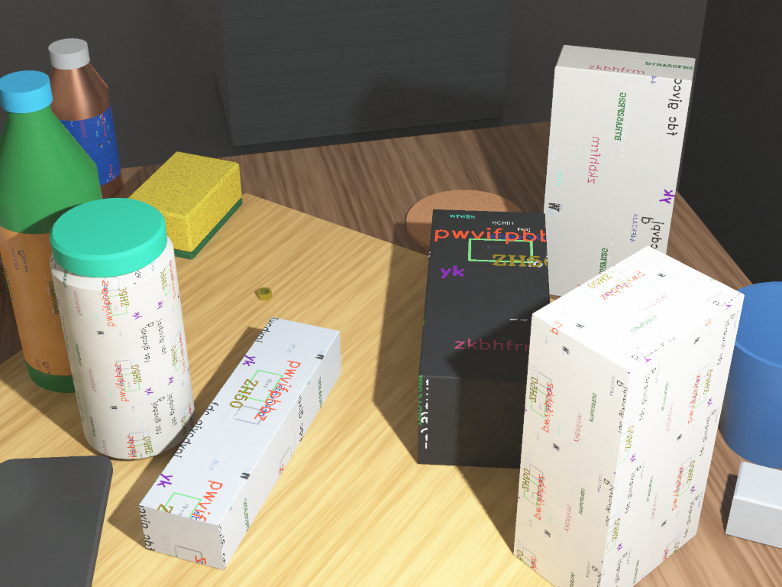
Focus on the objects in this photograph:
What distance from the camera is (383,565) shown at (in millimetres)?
685

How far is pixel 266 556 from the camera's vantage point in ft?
2.267

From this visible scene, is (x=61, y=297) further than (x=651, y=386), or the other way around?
(x=61, y=297)

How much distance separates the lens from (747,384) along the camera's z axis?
717 millimetres

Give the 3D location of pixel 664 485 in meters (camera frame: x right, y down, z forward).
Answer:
(0.144, 0.101, 0.639)

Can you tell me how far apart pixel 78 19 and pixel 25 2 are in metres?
0.187

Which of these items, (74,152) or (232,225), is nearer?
(74,152)

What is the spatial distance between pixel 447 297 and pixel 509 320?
0.045m

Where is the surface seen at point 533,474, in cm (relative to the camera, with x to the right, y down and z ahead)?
(7.6, 9.6, 64.4)

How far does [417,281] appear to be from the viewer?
0.912 m

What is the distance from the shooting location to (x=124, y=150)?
2408 mm

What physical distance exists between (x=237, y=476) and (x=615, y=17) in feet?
8.049

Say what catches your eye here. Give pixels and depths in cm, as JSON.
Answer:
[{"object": "sponge", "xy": [192, 199], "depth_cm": 93.5}]

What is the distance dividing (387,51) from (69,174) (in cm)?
169.2

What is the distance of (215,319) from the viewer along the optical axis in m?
0.875

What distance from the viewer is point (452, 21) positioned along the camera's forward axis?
7.740ft

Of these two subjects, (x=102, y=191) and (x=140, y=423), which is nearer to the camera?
(x=140, y=423)

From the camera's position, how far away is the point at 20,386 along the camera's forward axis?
0.815m
